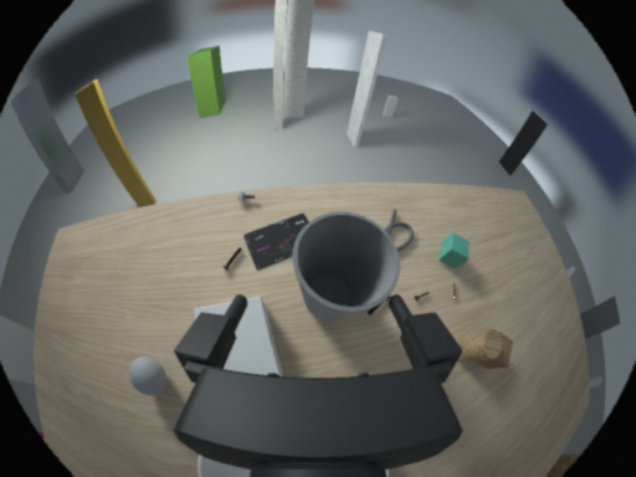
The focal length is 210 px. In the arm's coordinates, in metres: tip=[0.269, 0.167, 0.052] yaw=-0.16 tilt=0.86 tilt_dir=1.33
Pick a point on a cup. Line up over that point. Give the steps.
Cup: pixel (344, 265)
Where the gripper would land if lowered straight down: (316, 306)
Offset right in the picture ≈ 0.032 m
Offset up in the picture ≈ 0.054 m
Picture right, in the arm's axes = (cos(yaw), sin(yaw)) = (cos(-0.16), sin(-0.16)) = (0.987, -0.159)
Picture up, in the arm's axes = (-sin(yaw), cos(yaw)) = (0.159, 0.987)
Move = offset right × picture right + offset up × picture up = 0.032 × (0.987, -0.159) + 0.054 × (0.159, 0.987) = (0.040, 0.048) m
Goal = tip + move = (0.269, 0.167) + (0.040, 0.048) = (0.309, 0.215) m
Distance to move = √(0.040² + 0.048²) = 0.062 m
Lined up before moving (within 0.02 m)? 0.062 ≥ 0.02, so no
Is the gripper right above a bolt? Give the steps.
Bolt: pixel (231, 260)
Where the gripper would land if lowered straight down: (316, 306)
Offset right in the picture ≈ -0.094 m
Offset up in the picture ≈ 0.065 m
Picture right, in the arm's axes = (cos(yaw), sin(yaw)) = (cos(-0.16), sin(-0.16)) = (0.987, -0.159)
Picture up, in the arm's axes = (-sin(yaw), cos(yaw)) = (0.159, 0.987)
Move = offset right × picture right + offset up × picture up = -0.094 × (0.987, -0.159) + 0.065 × (0.159, 0.987) = (-0.082, 0.079) m
Goal = tip + move = (0.269, 0.167) + (-0.082, 0.079) = (0.187, 0.246) m
Distance to move = √((-0.082)² + 0.079²) = 0.114 m
Lined up (within 0.02 m)? 0.114 ≥ 0.02, so no
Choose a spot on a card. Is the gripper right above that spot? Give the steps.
Card: pixel (275, 241)
Where the gripper would land if lowered straight down: (316, 306)
Offset right in the picture ≈ -0.045 m
Offset up in the picture ≈ 0.096 m
Picture right, in the arm's axes = (cos(yaw), sin(yaw)) = (cos(-0.16), sin(-0.16)) = (0.987, -0.159)
Picture up, in the arm's axes = (-sin(yaw), cos(yaw)) = (0.159, 0.987)
Move = offset right × picture right + offset up × picture up = -0.045 × (0.987, -0.159) + 0.096 × (0.159, 0.987) = (-0.029, 0.102) m
Goal = tip + move = (0.269, 0.167) + (-0.029, 0.102) = (0.240, 0.269) m
Distance to move = √((-0.029)² + 0.102²) = 0.106 m
Lined up (within 0.02 m)? 0.106 ≥ 0.02, so no
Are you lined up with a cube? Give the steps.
Cube: pixel (454, 250)
Where the gripper would land if lowered straight down: (316, 306)
Offset right in the picture ≈ 0.184 m
Offset up in the picture ≈ 0.077 m
Picture right, in the arm's axes = (cos(yaw), sin(yaw)) = (cos(-0.16), sin(-0.16)) = (0.987, -0.159)
Picture up, in the arm's axes = (-sin(yaw), cos(yaw)) = (0.159, 0.987)
Move = offset right × picture right + offset up × picture up = 0.184 × (0.987, -0.159) + 0.077 × (0.159, 0.987) = (0.194, 0.047) m
Goal = tip + move = (0.269, 0.167) + (0.194, 0.047) = (0.463, 0.214) m
Distance to move = √(0.194² + 0.047²) = 0.200 m
Lined up (within 0.02 m)? 0.200 ≥ 0.02, so no
